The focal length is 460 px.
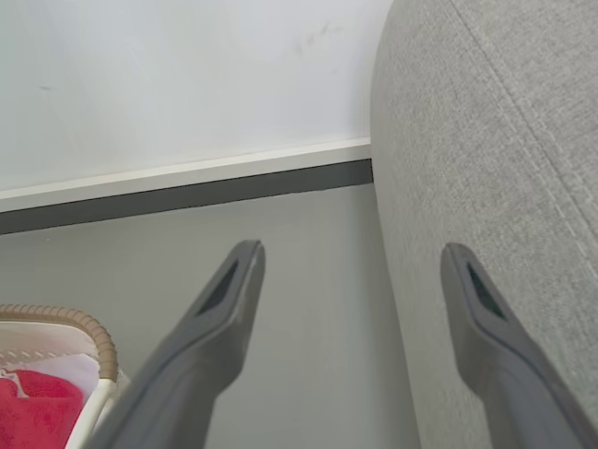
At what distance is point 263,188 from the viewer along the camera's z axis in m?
0.60

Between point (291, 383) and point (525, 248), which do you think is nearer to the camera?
point (525, 248)

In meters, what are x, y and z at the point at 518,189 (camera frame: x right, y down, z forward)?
(0.068, -0.011, 0.132)

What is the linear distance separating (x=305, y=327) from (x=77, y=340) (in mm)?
209

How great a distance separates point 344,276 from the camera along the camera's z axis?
508 millimetres

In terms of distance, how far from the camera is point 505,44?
166mm

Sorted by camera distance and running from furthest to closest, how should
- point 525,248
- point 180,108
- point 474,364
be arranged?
point 180,108, point 525,248, point 474,364

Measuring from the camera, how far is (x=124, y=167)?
0.58 m

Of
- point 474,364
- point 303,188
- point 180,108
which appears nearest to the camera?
point 474,364

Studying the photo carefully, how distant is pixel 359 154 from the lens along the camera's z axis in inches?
21.71

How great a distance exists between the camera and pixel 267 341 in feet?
1.53

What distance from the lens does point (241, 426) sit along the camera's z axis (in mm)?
412

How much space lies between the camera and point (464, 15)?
196mm

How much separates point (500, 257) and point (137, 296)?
47.7 centimetres

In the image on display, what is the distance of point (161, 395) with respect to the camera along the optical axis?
70mm

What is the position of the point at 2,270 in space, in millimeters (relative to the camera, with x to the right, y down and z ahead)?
(-366, 57, 592)

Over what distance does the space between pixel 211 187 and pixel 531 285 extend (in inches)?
20.37

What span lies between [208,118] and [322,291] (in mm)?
237

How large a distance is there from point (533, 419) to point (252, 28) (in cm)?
46.2

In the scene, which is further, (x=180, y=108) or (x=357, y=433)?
(x=180, y=108)

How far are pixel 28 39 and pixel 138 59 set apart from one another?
102 mm

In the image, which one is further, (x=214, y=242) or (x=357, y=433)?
(x=214, y=242)

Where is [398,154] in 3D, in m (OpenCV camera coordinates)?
(0.050, -0.036, 0.224)
